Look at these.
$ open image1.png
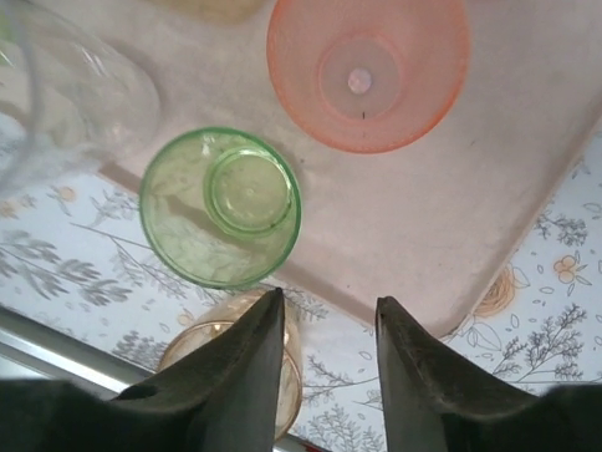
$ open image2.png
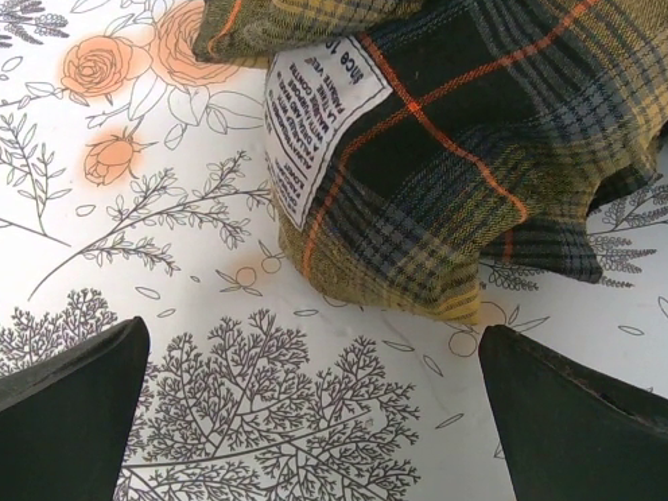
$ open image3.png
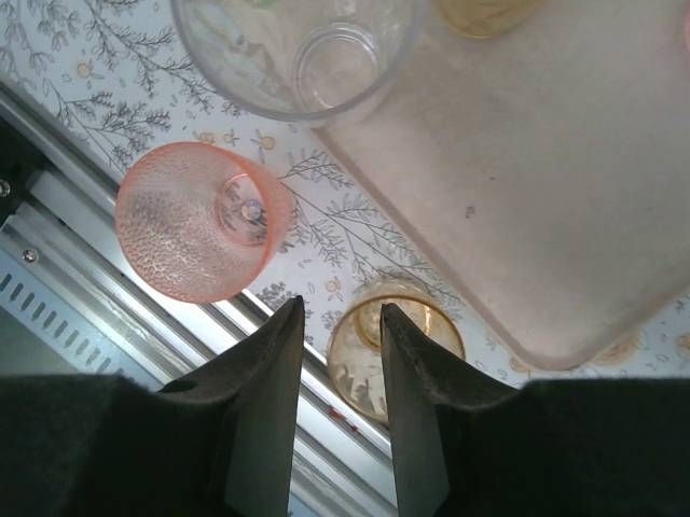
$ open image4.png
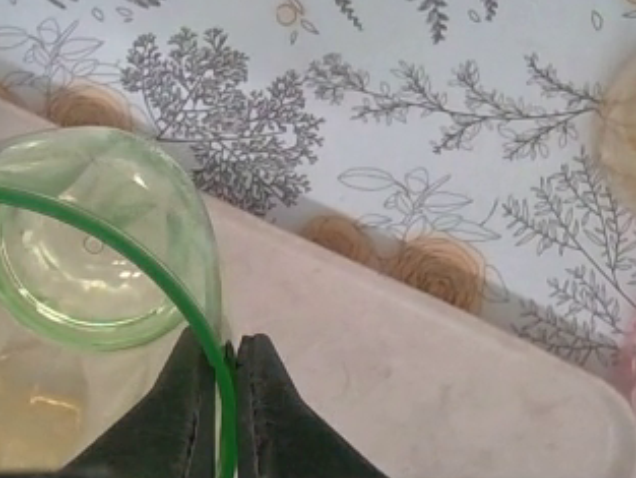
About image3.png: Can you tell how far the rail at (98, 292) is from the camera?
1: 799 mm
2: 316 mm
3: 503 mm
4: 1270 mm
2
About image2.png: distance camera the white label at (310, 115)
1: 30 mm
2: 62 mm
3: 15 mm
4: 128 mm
4
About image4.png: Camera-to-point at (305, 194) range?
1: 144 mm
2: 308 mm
2
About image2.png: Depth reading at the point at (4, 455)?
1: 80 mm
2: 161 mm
1
